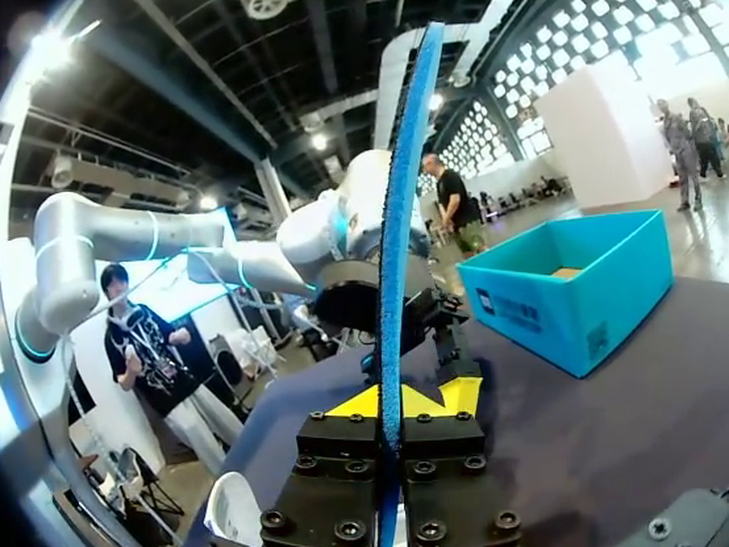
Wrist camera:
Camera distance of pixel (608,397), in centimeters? Maybe 20.0 cm.
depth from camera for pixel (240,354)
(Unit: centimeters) The depth is 356.0 cm.
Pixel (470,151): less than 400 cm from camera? No.
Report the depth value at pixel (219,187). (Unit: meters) Pixel (219,187) sits about 6.018 m away.
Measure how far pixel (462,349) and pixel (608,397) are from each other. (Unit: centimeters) The distance is about 22.6 cm.
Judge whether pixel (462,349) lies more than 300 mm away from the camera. No.
